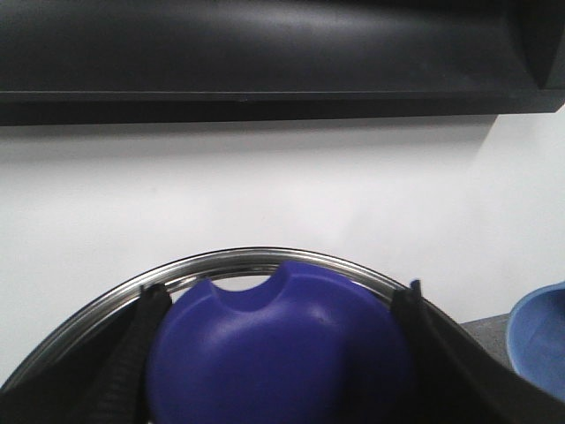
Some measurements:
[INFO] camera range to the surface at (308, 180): 436 millimeters
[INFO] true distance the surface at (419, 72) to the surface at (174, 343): 350 millimeters
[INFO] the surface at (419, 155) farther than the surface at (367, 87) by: 115 millimeters
